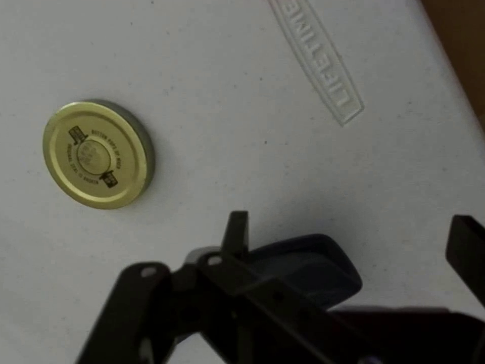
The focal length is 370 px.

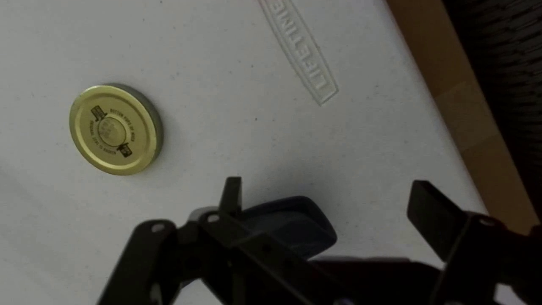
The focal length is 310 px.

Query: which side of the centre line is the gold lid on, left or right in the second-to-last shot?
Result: left
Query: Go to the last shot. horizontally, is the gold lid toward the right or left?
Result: left
